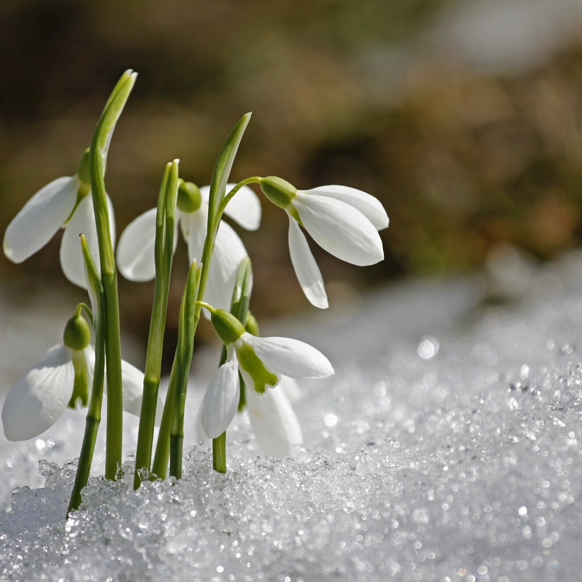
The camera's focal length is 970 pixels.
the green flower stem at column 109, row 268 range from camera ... 22 cm.
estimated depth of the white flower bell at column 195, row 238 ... 23 cm.
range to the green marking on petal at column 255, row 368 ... 21 cm.
